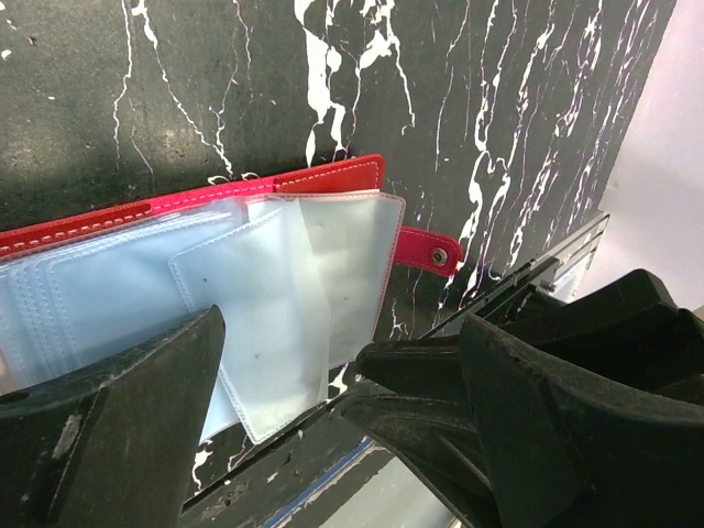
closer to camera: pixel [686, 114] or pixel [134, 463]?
pixel [134, 463]
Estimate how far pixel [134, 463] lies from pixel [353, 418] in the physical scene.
9.4 cm
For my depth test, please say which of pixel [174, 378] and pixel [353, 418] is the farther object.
pixel [353, 418]
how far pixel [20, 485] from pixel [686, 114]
68.2 cm
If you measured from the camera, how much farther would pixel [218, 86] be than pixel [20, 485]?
7.1 cm
